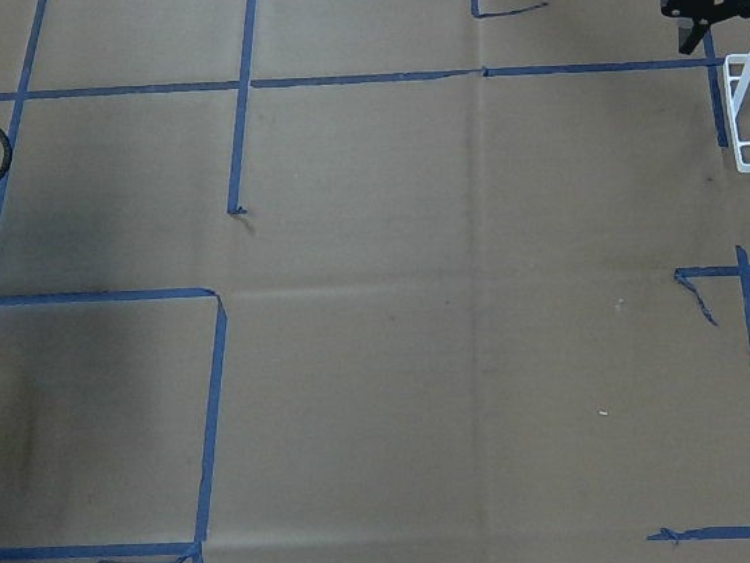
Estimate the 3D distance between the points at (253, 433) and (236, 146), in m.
0.31
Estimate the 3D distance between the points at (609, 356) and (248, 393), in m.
0.33
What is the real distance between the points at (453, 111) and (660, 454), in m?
0.40
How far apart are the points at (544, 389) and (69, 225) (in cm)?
50.1
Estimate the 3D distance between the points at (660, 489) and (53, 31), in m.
0.81
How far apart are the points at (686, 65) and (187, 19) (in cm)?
54.2
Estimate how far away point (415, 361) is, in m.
0.86
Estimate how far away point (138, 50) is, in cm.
102.6
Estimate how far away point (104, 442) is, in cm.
83.7
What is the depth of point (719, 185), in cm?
91.1
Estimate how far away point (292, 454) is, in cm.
82.8
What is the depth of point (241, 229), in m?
0.92
